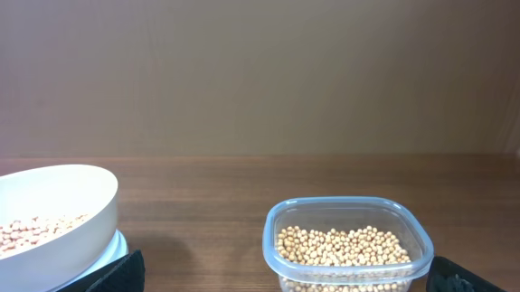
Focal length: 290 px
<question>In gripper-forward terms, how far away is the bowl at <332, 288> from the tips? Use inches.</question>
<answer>Approx. 4.8 in</answer>
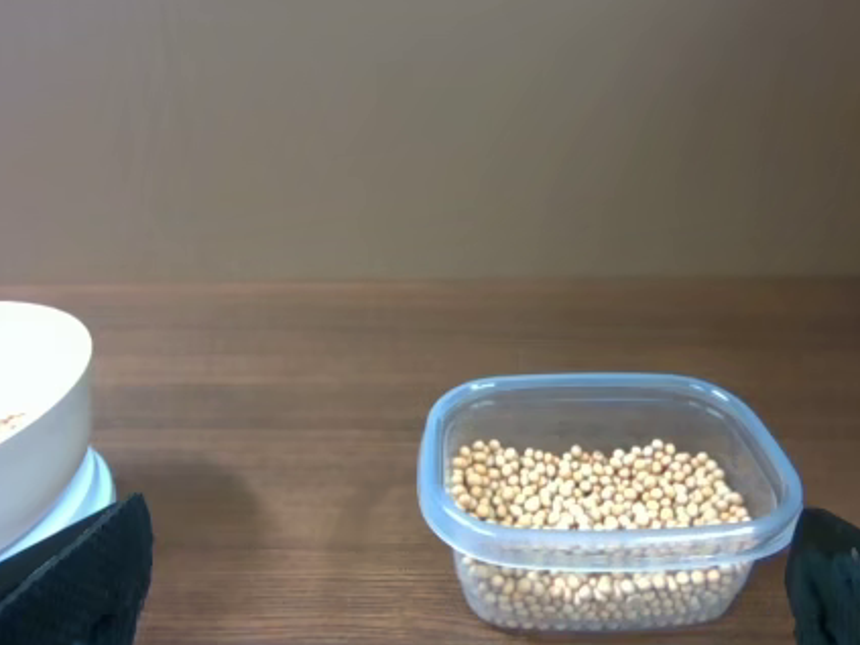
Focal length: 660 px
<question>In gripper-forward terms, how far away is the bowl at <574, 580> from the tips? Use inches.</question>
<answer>Approx. 4.7 in</answer>
